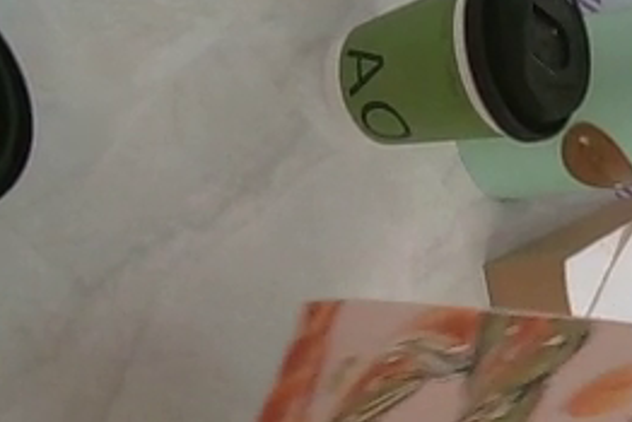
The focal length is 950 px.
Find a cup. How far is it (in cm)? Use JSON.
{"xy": [481, 61], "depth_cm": 42.4}
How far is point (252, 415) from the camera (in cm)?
44.3
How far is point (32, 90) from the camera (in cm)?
36.7
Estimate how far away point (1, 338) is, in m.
0.35
